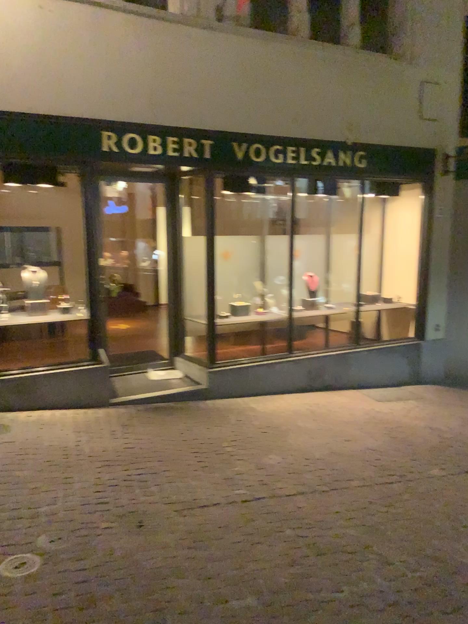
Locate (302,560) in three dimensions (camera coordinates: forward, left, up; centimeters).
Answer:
(288, -39, -142)

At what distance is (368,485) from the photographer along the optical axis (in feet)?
13.0

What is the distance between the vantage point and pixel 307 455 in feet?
14.7

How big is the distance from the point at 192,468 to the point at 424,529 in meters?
1.72

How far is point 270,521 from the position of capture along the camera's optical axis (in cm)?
331

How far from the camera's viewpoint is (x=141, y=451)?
14.1 ft

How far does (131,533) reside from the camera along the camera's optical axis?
120 inches

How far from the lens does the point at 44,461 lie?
3.93 metres

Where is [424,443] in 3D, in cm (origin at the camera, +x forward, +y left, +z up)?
(493, -182, -132)

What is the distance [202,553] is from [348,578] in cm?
80

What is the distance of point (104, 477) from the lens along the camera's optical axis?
148 inches

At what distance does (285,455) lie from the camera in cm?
445

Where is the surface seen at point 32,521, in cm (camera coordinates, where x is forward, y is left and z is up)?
(309, 120, -129)

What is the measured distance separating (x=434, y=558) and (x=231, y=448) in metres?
1.94

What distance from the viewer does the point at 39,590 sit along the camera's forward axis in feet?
8.09
